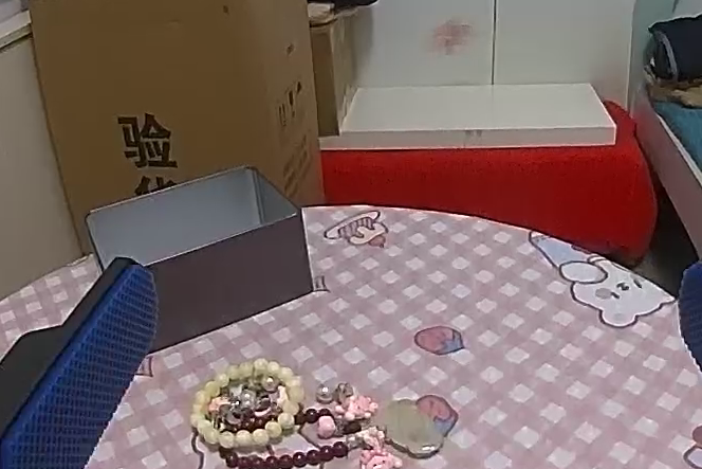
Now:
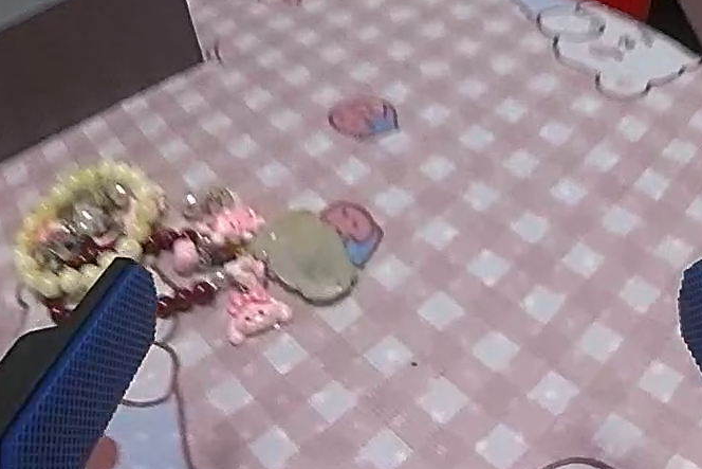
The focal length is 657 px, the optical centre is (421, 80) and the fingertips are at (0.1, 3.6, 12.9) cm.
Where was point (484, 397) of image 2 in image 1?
out of view
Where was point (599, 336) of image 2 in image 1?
out of view
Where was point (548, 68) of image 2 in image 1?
[566, 306]
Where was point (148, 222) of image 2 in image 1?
[297, 404]
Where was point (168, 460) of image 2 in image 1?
out of view
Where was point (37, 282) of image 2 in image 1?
[216, 439]
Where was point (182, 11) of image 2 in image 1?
[304, 255]
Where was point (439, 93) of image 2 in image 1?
[490, 324]
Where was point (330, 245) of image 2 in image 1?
[425, 422]
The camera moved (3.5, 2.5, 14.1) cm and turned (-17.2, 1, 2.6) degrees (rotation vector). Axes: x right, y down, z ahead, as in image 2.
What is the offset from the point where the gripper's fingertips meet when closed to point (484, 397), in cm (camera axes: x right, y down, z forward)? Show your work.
In image 1: out of view, so can't triangulate
Estimated depth ~ 18.4 cm
Right of the camera ~ 1.9 cm
Down from the camera ~ 9.7 cm
From the fingertips = (right, down, depth) - fingertips = (1.9, 9.7, 18.4) - (0.1, 3.6, 12.9) = (1.8, 6.1, 5.5) cm
Would the fingertips close on that exact spot? no
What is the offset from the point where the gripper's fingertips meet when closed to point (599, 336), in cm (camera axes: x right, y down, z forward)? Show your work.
In image 1: out of view, so can't triangulate
Estimated depth ~ 19.8 cm
Right of the camera ~ 5.8 cm
Down from the camera ~ 8.4 cm
From the fingertips = (right, down, depth) - fingertips = (5.8, 8.4, 19.8) - (0.1, 3.6, 12.9) = (5.7, 4.8, 6.9) cm
Would the fingertips close on that exact spot? no
